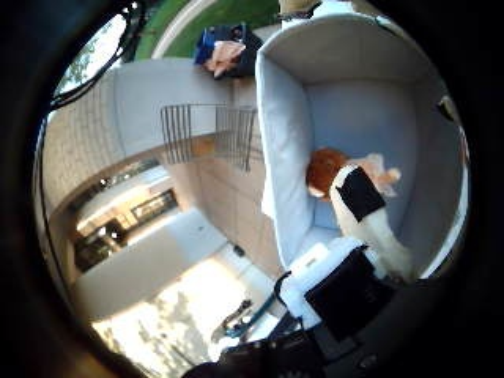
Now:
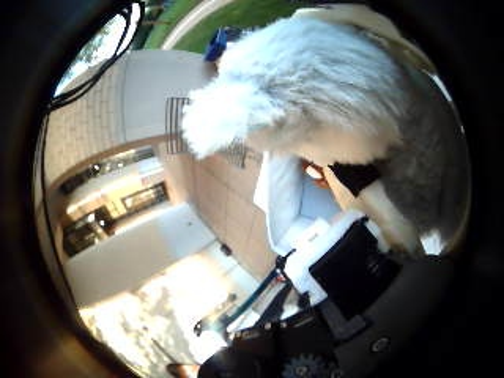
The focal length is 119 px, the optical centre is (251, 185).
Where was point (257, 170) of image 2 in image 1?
[263, 171]
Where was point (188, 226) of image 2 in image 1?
[199, 230]
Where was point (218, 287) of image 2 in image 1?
[233, 289]
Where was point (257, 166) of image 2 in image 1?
[262, 166]
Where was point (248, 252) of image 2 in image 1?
[261, 252]
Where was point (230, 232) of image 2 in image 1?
[242, 233]
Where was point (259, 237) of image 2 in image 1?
[270, 236]
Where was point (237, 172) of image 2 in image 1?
[242, 174]
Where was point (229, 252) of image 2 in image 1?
[242, 253]
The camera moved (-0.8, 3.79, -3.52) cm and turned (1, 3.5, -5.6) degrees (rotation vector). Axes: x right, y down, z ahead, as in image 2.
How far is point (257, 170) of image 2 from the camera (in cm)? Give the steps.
Match in image 1: (263, 171)
Lens distortion: small
Corrected for the turn = (263, 171) rotated by (-1, -3.5, 5.6) degrees = (257, 174)
Shift in y = 174 − 170 = 4 px, too small to triangulate
Depth ≈ 142.9 cm
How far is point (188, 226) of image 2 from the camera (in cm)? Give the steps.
Match in image 1: (199, 230)
Lens distortion: too large to triangulate
Depth ≈ 330.3 cm
